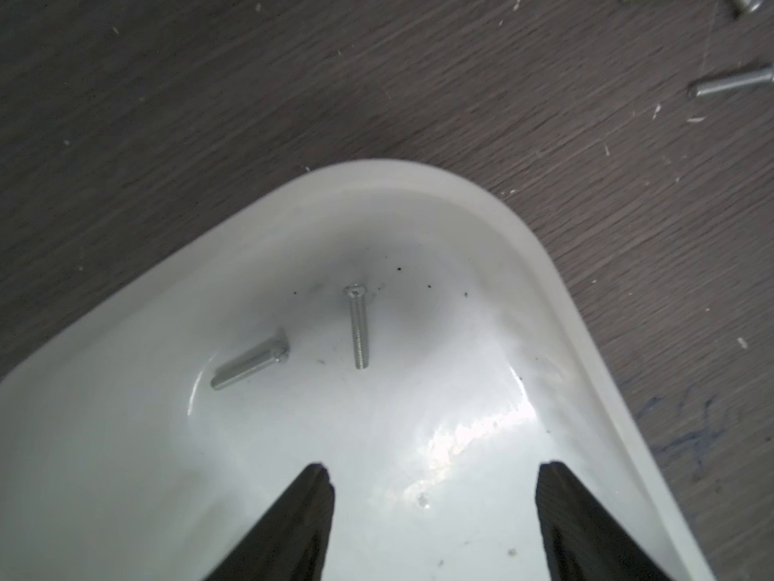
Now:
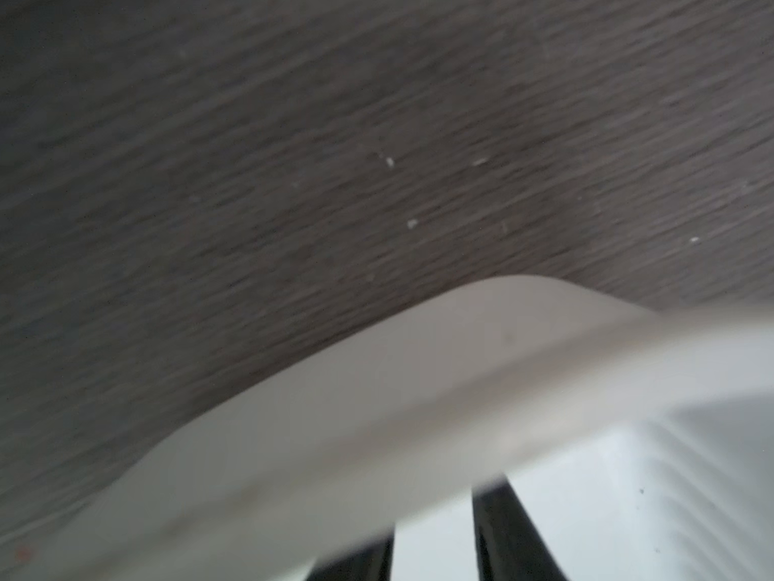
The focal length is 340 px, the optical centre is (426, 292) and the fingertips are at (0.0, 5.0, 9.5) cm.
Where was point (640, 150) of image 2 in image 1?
[459, 141]
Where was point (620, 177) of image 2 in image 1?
[451, 158]
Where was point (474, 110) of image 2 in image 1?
[352, 133]
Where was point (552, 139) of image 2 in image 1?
[402, 142]
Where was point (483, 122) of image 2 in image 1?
[358, 139]
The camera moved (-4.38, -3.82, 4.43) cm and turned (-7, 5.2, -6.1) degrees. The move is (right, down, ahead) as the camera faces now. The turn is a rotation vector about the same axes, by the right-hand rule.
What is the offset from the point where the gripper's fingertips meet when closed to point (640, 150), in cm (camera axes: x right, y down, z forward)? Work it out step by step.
In image 1: (459, 141)
Lens distortion: small
With the camera's turn undone = (459, 141) rotated by (7, -5.2, 6.1) degrees = (448, 93)
Parallax in x = 448 - 640 = -192 px
Pixels from centre = 448 - 426 = 22 px
Depth = (focal length * move right - pixels from centre * move ahead) / parallax = (340 * (-4.38) - 22 * 4.43) / (-192) = (-1489.2 - 97.46) / (-192) = -1586.66 / (-192) = 8.3 cm
Right of the camera ~ 5.2 cm
Down from the camera ~ -3.2 cm
Offset = (right, down, depth) - fingertips = (5.2, -3.2, 8.3) - (0.0, 5.0, 9.5) = (5.2, -8.2, -1.2) cm
Is that point where the fingertips would close? no
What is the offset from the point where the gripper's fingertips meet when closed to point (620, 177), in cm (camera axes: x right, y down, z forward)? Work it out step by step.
In image 1: (451, 158)
Lens distortion: small
With the camera's turn undone = (451, 158) rotated by (7, -5.2, 6.1) degrees = (438, 110)
Parallax in x = 438 - 620 = -182 px
Pixels from centre = 438 - 426 = 12 px
Depth = (focal length * move right - pixels from centre * move ahead) / parallax = (340 * (-4.38) - 12 * 4.43) / (-182) = (-1489.2 - 53.16) / (-182) = -1542.36 / (-182) = 8.5 cm
Right of the camera ~ 4.8 cm
Down from the camera ~ -2.7 cm
Offset = (right, down, depth) - fingertips = (4.8, -2.7, 8.5) - (0.0, 5.0, 9.5) = (4.8, -7.7, -1.0) cm
Is that point where the fingertips would close? no
